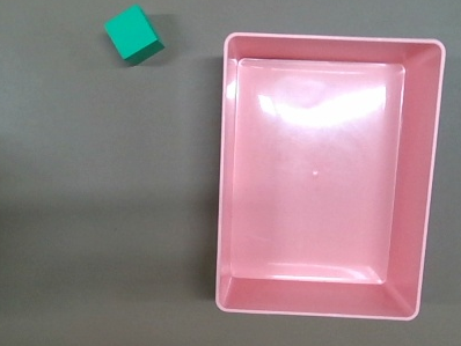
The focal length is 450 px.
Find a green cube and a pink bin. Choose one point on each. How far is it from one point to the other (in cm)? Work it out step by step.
Green cube: pixel (130, 31), depth ≈ 53.9 cm
Pink bin: pixel (331, 116), depth ≈ 59.2 cm
Gap across the image ≈ 27.0 cm
Depth gap = 59.2 - 53.9 = 5.3 cm
Distance = √(gap across the image² + depth gap²) = √(27.0² + 5.3²) = 27.5 cm
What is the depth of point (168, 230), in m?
0.623
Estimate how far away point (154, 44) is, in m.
0.553
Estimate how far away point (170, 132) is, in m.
0.603
